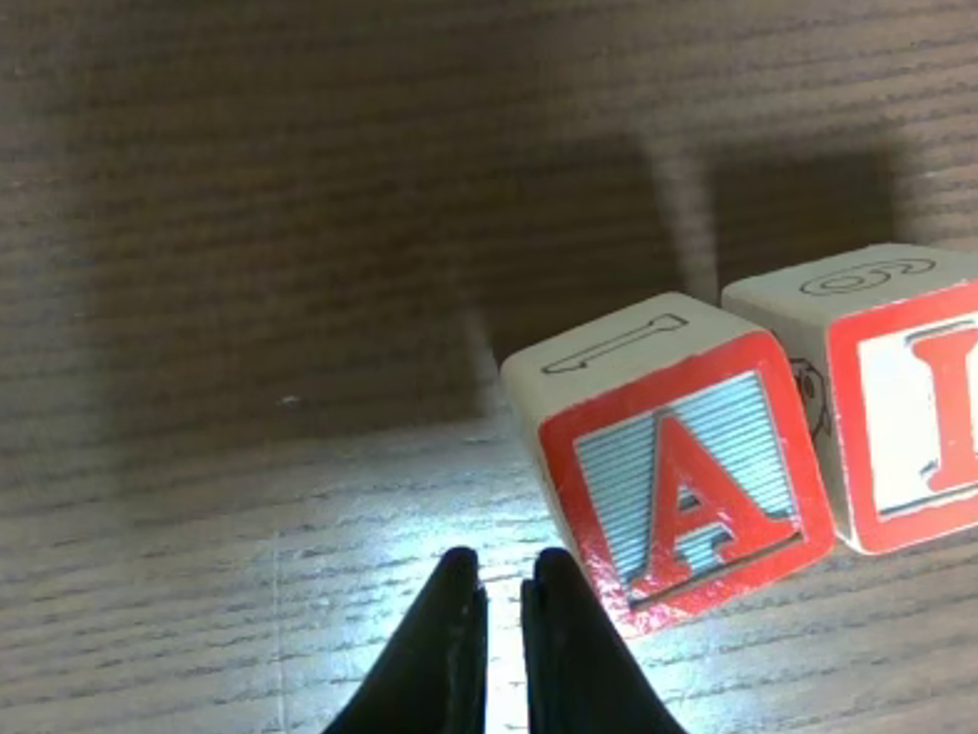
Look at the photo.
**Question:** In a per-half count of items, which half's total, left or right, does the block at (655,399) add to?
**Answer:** right

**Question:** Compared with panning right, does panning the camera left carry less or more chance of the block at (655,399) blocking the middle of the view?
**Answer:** less

